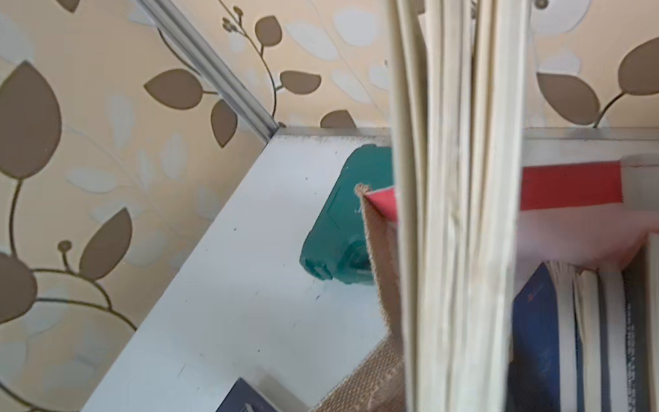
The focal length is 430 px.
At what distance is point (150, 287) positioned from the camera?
88.9 cm

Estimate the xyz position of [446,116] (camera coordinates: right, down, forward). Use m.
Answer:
(0.018, -0.013, 0.064)

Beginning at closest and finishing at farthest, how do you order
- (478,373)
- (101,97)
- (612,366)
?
(478,373) < (612,366) < (101,97)

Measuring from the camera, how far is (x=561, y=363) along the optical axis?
0.859 feet

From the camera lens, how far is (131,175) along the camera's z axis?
84.3 centimetres

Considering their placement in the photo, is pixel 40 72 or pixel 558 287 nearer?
pixel 558 287

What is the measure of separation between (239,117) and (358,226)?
48.1 cm

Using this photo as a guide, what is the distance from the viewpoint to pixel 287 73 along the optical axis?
0.81m

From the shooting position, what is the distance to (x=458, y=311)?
6.5 centimetres

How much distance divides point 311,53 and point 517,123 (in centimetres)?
70.0

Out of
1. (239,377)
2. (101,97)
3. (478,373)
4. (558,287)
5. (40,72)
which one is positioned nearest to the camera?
(478,373)

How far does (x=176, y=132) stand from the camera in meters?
0.88

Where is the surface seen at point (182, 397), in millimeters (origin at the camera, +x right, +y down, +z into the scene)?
(-182, 235, 678)

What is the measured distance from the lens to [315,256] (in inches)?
23.61

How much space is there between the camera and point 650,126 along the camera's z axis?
465mm

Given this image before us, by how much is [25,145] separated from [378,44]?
51.7cm

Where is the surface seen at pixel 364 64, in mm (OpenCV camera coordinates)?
(59, -208, 674)

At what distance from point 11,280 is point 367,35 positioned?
59.4cm

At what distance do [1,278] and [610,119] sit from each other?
0.86 meters

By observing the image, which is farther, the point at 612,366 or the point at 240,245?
the point at 240,245

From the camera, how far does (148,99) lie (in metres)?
0.84

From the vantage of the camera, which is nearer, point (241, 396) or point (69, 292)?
point (241, 396)

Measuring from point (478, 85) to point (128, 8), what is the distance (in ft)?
2.83
